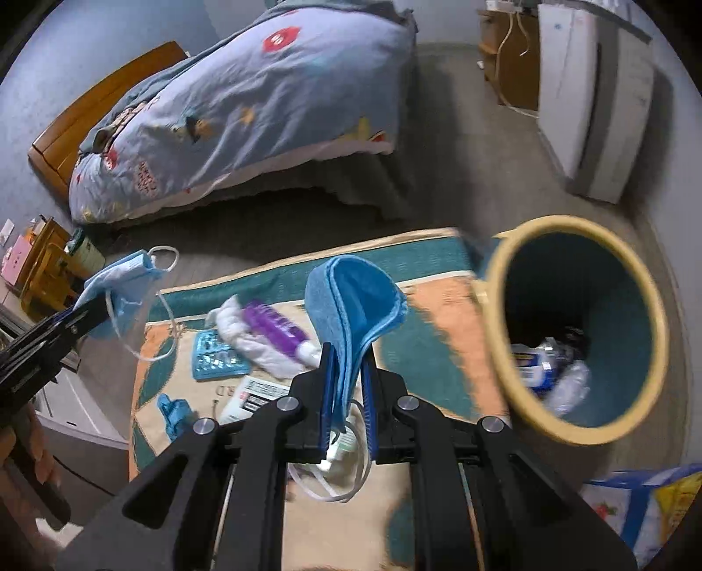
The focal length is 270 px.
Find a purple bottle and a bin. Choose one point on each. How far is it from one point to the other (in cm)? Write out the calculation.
Purple bottle: at (259, 316), depth ≈ 29.6 cm
Bin: at (552, 272), depth ≈ 29.1 cm
Difference in the image plane ≈ 38.3 cm
Depth difference = 29.6 - 29.1 = 0.5 cm
Distance = sqrt(difference in the image plane^2 + depth difference^2) = sqrt(38.3^2 + 0.5^2) = 38.3 cm
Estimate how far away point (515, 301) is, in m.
0.330
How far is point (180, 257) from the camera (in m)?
0.846
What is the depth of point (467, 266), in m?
0.285
